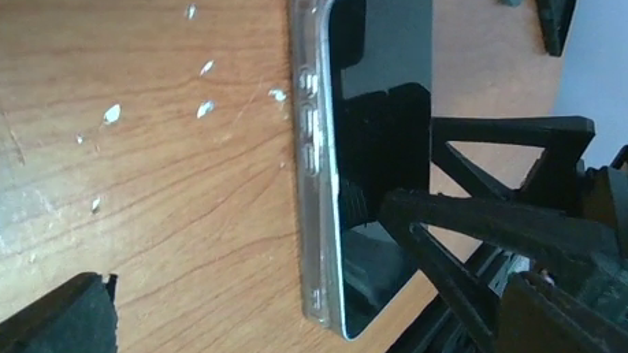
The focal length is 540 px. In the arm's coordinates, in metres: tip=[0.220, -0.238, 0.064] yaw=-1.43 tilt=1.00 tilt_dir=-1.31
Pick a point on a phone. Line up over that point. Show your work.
Phone: at (361, 11)
Where the gripper would land: (100, 215)
Error right in the image ≈ 0.098 m
Error up in the image ≈ 0.037 m
Image right, in the arm's axes = (cos(yaw), sin(yaw)) = (cos(-1.43), sin(-1.43)) = (0.140, -0.990)
Image up, in the arm's axes = (-sin(yaw), cos(yaw)) = (0.990, 0.140)
Move = error right * image right + error up * image up = 0.098 * (0.140, -0.990) + 0.037 * (0.990, 0.140) = (0.050, -0.092) m
New position = tip + move = (0.220, -0.238) + (0.050, -0.092) = (0.270, -0.330) m
Distance to move = sqrt(0.050^2 + (-0.092)^2) = 0.105 m
Lined up before the move (within 0.02 m)? 0.105 >= 0.02, so no
